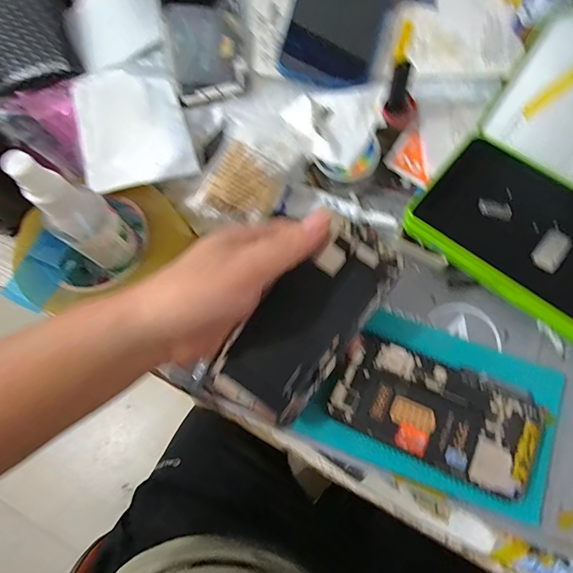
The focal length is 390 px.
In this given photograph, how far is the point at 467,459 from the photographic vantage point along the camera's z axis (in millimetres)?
255

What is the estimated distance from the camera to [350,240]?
258 millimetres

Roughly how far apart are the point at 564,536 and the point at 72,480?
1.103 meters

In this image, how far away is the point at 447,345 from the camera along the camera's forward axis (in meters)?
0.295

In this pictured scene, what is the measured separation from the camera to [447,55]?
337mm

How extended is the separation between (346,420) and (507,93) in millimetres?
289

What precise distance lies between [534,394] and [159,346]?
264 millimetres

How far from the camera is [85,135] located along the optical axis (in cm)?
34.0

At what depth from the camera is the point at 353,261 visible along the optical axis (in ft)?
0.837

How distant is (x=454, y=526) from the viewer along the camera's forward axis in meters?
0.256

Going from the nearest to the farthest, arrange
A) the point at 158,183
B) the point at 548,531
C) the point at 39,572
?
the point at 548,531 < the point at 158,183 < the point at 39,572

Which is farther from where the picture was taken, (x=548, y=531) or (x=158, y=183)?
(x=158, y=183)

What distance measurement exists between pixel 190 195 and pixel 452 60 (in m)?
0.252

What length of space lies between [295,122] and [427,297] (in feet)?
0.590

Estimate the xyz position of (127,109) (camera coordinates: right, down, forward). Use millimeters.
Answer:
(-129, -145, 343)

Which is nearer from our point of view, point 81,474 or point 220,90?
point 220,90

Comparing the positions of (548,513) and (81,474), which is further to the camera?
(81,474)

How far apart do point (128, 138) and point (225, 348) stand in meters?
0.191

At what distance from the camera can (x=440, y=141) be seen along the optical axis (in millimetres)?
336

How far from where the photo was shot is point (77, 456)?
102.4cm

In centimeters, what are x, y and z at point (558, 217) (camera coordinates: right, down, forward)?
(23.6, -5.9, 32.0)

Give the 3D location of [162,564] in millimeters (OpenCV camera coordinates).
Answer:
(-129, 295, 412)

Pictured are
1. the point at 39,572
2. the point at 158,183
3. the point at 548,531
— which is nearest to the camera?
the point at 548,531
